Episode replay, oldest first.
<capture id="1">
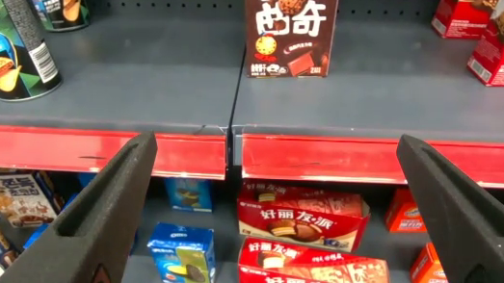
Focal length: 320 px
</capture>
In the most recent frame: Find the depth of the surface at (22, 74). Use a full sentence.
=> The distance from the camera to the surface at (22, 74) is 11.9 in.
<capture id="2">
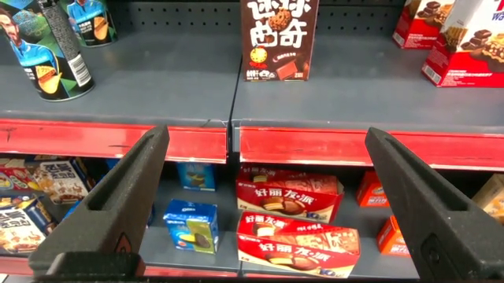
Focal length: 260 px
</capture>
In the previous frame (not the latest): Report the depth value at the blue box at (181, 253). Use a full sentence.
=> The blue box at (181, 253) has a depth from the camera of 19.5 in.
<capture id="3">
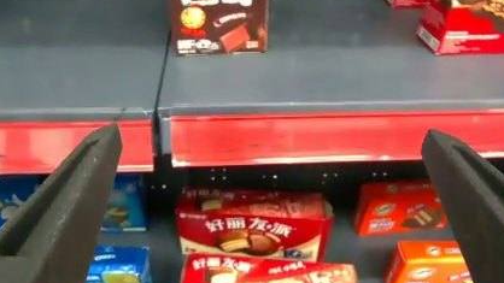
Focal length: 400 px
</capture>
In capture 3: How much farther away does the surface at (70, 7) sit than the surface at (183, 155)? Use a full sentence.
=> Compared with the surface at (183, 155), the surface at (70, 7) is farther from the lens by 6.3 in.
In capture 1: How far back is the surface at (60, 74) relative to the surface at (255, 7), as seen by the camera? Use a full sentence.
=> The difference in camera distance, the surface at (60, 74) minus the surface at (255, 7), is 1.7 in.
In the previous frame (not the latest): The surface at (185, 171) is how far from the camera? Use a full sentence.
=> From the lens, the surface at (185, 171) is about 26.1 in away.
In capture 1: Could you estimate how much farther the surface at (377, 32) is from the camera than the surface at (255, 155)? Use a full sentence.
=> From the camera, the surface at (377, 32) is more distant than the surface at (255, 155) by 6.4 in.
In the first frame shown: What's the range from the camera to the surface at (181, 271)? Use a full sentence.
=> Seen from the camera, the surface at (181, 271) lies at a depth of 21.0 in.
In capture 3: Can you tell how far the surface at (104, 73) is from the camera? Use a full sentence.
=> The camera sees the surface at (104, 73) at a depth of 13.4 in.
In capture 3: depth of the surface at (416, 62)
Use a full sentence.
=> From where the picture was taken, the surface at (416, 62) is about 14.7 in away.
